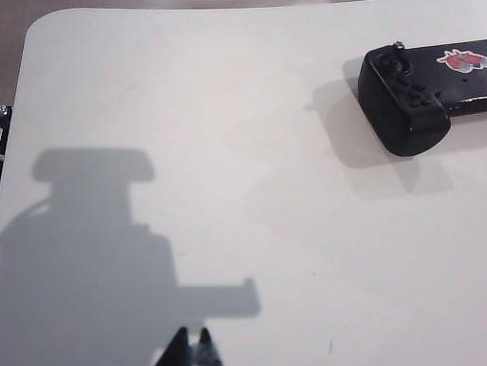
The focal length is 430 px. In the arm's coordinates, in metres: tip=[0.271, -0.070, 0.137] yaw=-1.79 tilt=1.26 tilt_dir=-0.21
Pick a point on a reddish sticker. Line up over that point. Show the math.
Reddish sticker: at (462, 61)
Where the gripper would land: below the picture
Error right in the picture ≈ 0.213 m
Error up in the picture ≈ 0.317 m
Picture right, in the arm's axes = (cos(yaw), sin(yaw)) = (cos(-1.79), sin(-1.79)) = (-0.217, -0.976)
Picture up, in the arm's axes = (-sin(yaw), cos(yaw)) = (0.976, -0.217)
Move = error right × picture right + error up × picture up = 0.213 × (-0.217, -0.976) + 0.317 × (0.976, -0.217) = (0.263, -0.277) m
New position = tip + move = (0.271, -0.070) + (0.263, -0.277) = (0.534, -0.347) m
Distance to move = √(0.263² + (-0.277)²) = 0.382 m
Already lined up (within 0.02 m)? 0.382 ≥ 0.02, so no
